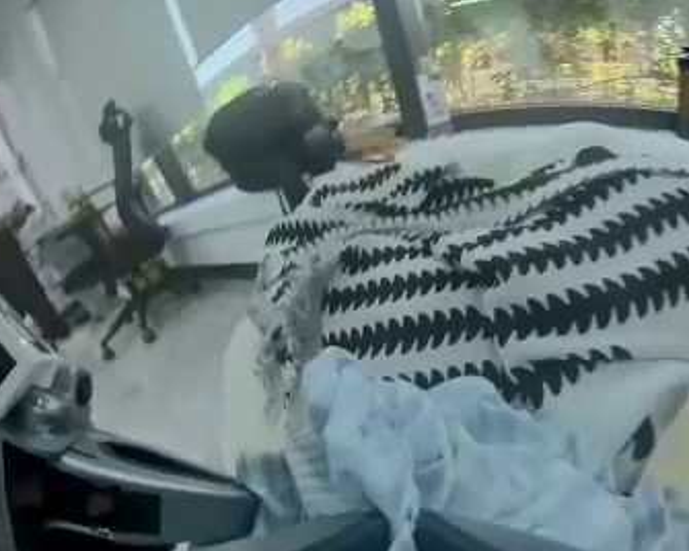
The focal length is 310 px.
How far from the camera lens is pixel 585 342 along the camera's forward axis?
194 mm

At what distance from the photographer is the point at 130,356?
1.738m

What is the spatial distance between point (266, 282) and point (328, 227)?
0.544ft

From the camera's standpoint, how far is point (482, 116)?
31.44 inches

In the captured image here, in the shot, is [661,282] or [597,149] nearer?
[661,282]

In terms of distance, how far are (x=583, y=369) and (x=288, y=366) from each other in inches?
13.67

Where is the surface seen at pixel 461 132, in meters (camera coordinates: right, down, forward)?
(0.313, -0.420, 0.848)

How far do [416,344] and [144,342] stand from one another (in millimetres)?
1958

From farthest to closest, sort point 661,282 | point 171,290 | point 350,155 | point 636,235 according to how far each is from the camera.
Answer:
point 171,290, point 350,155, point 636,235, point 661,282

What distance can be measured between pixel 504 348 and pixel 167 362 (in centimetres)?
161.8

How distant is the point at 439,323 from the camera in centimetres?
30.3

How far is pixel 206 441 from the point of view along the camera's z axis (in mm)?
947

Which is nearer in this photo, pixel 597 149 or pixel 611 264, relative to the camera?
pixel 611 264

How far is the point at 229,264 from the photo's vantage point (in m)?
1.548

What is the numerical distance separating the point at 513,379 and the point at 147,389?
1672mm

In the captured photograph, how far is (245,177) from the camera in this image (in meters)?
1.005

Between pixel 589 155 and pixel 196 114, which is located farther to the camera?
pixel 196 114

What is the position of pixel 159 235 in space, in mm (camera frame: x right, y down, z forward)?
(-1007, -254, 1678)

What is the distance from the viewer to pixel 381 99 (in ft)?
3.303

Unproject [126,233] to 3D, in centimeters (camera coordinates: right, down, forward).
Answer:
(-116.0, -27.4, 159.5)

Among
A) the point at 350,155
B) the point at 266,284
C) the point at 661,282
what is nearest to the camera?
the point at 661,282

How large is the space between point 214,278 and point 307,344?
152.9 centimetres

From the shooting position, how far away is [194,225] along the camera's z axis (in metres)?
1.506
